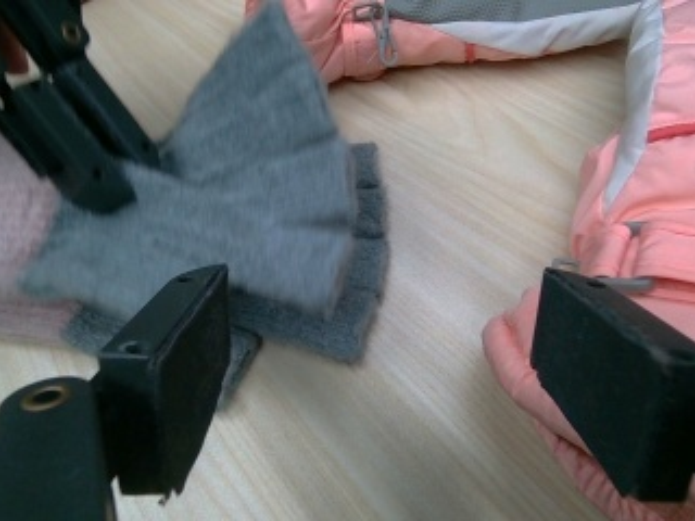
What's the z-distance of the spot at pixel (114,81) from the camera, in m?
0.261 m
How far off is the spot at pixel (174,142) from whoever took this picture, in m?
0.156 m
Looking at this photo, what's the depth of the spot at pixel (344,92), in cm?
23.4 cm
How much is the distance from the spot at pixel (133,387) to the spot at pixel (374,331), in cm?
10.6 cm
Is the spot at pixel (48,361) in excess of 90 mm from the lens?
yes
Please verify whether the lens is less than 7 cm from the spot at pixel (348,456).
no
